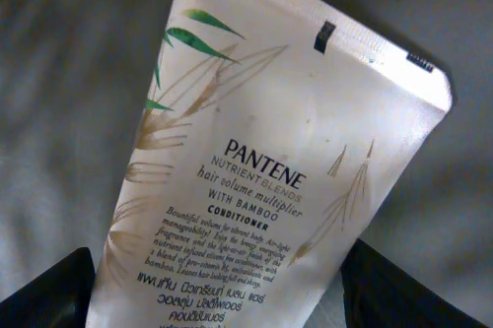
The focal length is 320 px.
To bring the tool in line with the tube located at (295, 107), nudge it right.
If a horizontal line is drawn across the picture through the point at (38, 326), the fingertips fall above it.
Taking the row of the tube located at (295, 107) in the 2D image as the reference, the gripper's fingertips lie below it.
